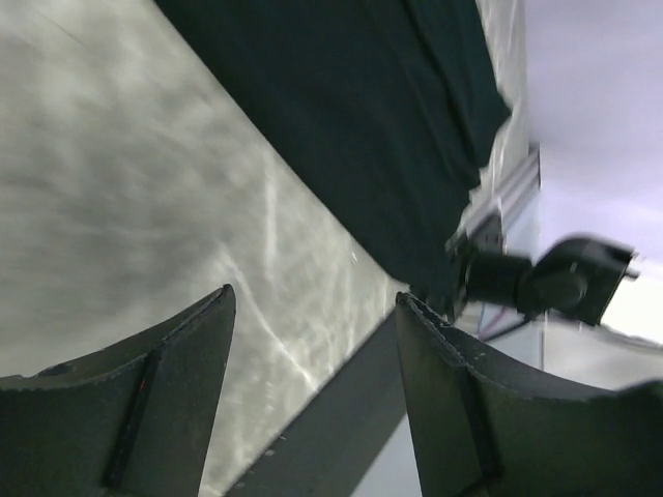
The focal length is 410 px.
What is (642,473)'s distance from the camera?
36 millimetres

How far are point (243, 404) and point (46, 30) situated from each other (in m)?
0.21

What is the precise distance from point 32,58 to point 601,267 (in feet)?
1.34

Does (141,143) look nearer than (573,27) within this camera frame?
Yes

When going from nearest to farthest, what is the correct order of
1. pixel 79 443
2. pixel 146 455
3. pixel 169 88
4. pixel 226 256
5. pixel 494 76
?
pixel 79 443, pixel 146 455, pixel 169 88, pixel 226 256, pixel 494 76

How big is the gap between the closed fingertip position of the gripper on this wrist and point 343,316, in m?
0.17

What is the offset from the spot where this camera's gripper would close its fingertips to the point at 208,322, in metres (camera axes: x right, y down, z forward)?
(-0.029, 0.003, -0.032)

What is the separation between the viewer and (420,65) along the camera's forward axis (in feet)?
1.10

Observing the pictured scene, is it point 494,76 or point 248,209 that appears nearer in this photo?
point 248,209

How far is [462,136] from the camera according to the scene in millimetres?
405

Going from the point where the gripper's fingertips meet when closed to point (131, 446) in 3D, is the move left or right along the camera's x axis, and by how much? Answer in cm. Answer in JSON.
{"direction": "left", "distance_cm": 3.1}

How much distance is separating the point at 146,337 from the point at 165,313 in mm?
111

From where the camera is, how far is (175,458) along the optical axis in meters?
0.10

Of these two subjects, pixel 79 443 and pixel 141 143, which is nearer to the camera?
pixel 79 443

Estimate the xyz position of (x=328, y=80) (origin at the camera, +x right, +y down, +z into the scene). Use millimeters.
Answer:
(-1, -110, 260)

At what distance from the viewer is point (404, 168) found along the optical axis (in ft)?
1.11

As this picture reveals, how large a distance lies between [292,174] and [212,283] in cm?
8.3

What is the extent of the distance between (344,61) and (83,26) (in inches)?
6.23

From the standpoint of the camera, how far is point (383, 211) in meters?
0.33

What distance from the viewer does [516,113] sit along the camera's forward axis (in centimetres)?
53.7

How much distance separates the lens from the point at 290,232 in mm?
257

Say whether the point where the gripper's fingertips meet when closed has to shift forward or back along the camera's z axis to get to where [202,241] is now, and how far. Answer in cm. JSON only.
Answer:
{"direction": "forward", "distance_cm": 6.1}

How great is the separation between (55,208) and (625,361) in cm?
88.1

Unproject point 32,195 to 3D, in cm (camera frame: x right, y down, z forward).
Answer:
(-11.3, -2.1, 15.3)

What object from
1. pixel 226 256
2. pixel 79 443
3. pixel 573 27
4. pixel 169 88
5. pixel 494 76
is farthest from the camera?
pixel 573 27

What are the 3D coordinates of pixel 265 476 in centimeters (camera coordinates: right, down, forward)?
(-4.3, 15.1, 26.9)

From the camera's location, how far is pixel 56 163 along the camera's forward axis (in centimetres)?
15.7
